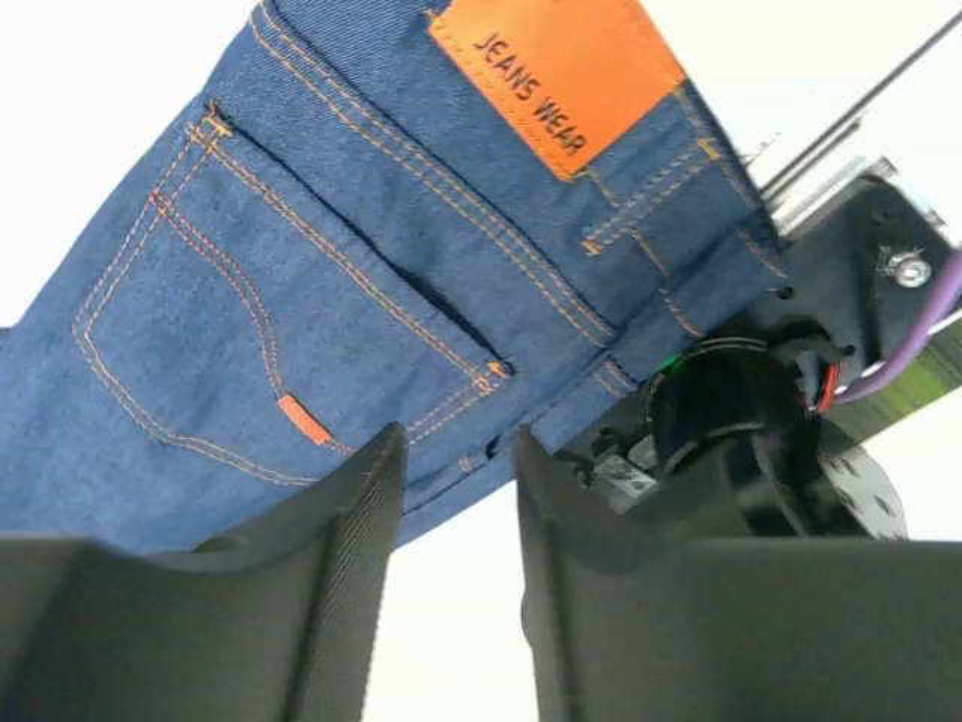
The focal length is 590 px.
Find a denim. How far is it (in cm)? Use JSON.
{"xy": [338, 236], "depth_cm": 24.0}
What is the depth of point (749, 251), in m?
0.23
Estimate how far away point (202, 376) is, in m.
0.29
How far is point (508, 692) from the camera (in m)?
0.44
